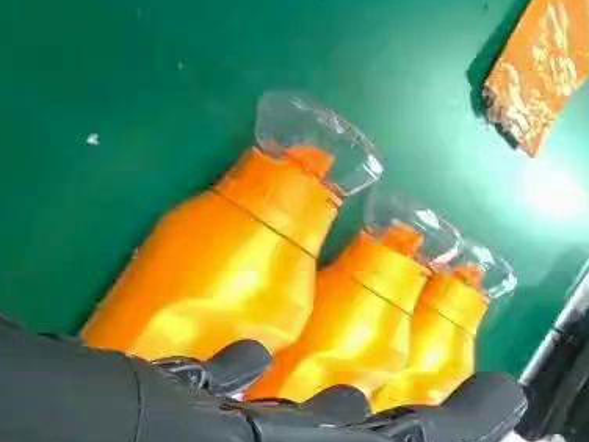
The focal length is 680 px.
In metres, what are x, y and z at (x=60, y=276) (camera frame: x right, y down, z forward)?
(-0.094, 0.023, 0.283)

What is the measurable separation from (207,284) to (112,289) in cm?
4.8

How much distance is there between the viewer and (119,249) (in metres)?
0.297

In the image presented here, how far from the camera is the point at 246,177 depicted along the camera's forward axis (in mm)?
295

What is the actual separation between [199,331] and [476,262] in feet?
0.769

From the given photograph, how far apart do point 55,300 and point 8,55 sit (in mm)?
103

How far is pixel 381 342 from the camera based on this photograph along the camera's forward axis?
1.201ft

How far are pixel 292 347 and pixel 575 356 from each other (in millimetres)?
545

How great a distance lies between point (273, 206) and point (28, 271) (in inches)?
3.91

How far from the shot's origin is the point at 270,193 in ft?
0.953

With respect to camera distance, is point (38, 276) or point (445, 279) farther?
point (445, 279)

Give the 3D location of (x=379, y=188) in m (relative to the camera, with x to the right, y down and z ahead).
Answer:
(0.052, -0.019, 0.408)

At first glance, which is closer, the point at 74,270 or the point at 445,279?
the point at 74,270

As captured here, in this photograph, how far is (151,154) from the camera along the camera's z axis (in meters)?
0.287

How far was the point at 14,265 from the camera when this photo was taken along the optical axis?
0.875 feet

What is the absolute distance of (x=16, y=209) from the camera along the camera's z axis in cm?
25.7

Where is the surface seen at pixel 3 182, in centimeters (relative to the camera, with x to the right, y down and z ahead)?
(-10.2, -1.4, 24.9)

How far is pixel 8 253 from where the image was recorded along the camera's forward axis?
26.2 centimetres

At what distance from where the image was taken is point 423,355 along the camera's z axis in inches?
16.92

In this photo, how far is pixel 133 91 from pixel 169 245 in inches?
2.49
